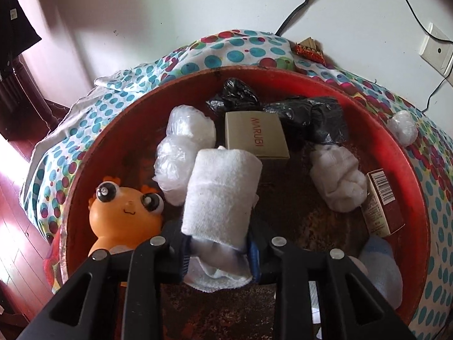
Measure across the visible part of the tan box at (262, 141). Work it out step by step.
Actual size ≈ 4.4 cm
Endpoints: (225, 141), (285, 141)
Size in the image = 285 - 225 = 60 px
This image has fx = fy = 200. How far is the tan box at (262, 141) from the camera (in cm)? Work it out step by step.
Depth = focal length * actual size / size in the image = 200 * 4.4 / 60 = 14.7 cm
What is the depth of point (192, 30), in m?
0.375
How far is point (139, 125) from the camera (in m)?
0.174
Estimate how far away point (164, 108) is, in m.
0.187
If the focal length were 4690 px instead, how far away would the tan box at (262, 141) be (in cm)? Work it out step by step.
Depth = focal length * actual size / size in the image = 4690 * 4.4 / 60 = 343.9 cm
